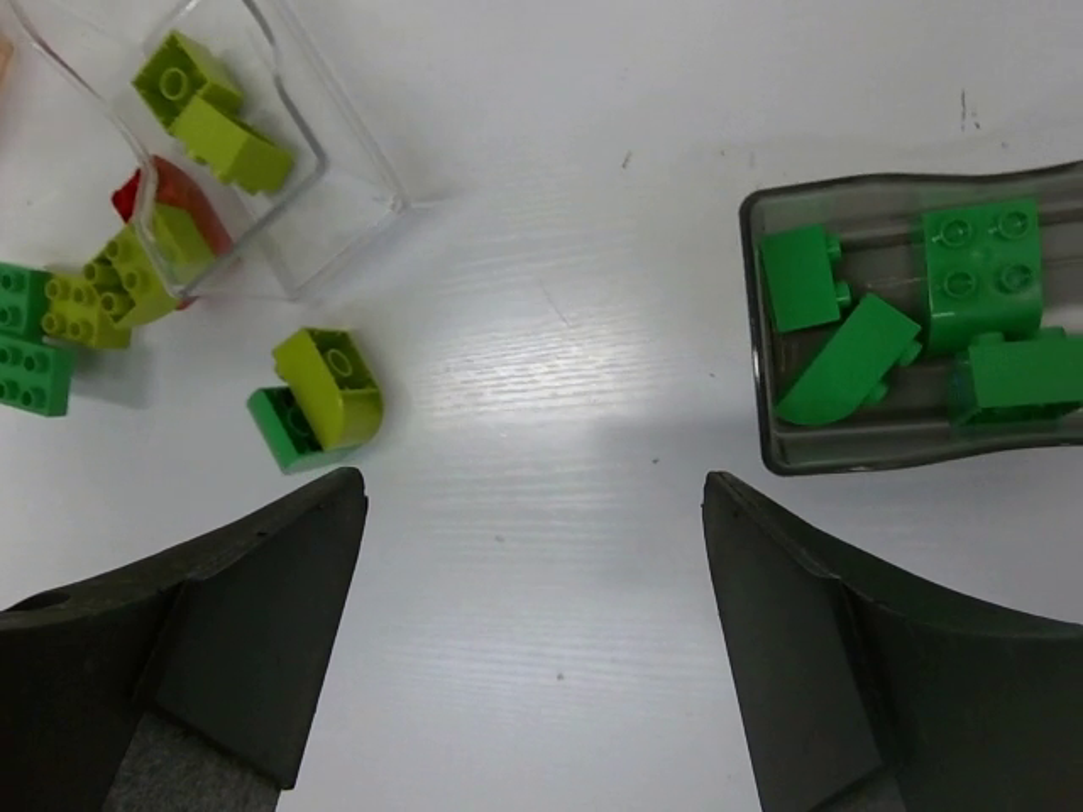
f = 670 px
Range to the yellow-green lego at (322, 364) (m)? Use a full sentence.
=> The range from the camera to the yellow-green lego at (322, 364) is 0.262 meters.
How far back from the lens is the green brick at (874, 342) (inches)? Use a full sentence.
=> The distance from the camera to the green brick at (874, 342) is 8.0 inches.
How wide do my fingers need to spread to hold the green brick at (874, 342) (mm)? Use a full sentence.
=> The breadth of the green brick at (874, 342) is about 24 millimeters.
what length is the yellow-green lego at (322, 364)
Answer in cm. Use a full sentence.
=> The longest visible dimension of the yellow-green lego at (322, 364) is 5.3 centimeters.
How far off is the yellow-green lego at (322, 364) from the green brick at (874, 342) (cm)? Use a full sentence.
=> The green brick at (874, 342) and the yellow-green lego at (322, 364) sit about 19.9 centimeters from each other.
